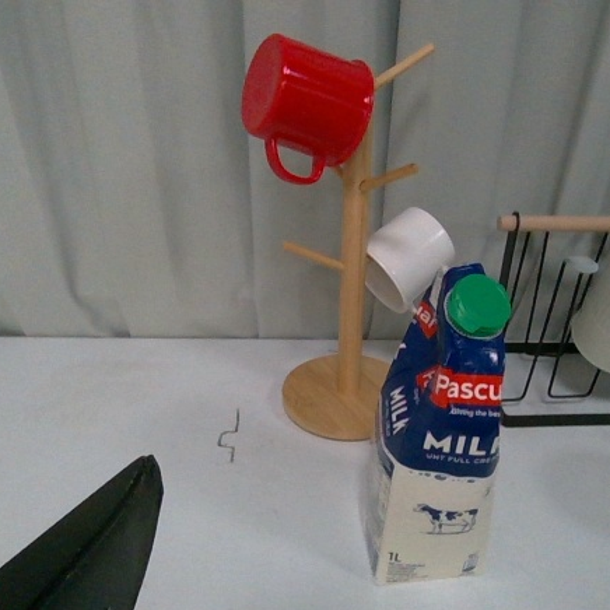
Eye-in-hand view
Is the cup or the green cap at [479, 311] longer in real life?
Answer:
the cup
What is the camera-frame offset (left/right, up/down, forward/back) of the cup at [308, 98] relative to the small white mug at [410, 248]?
Answer:
left by 81 millimetres, up by 77 millimetres, back by 112 millimetres
To put the cup at the wooden mug tree, which way in the frame must it move? Answer with up or down.
Answer:
down
the move from the small white mug at [410, 248] to the green cap at [479, 311] in camera left/right, up/down, forward/back?
Answer:
right by 5 millimetres, down by 64 millimetres, back by 195 millimetres
I need the wooden mug tree at the green cap at [479, 311]. Do I move it left or right in the picture?
Answer:
right
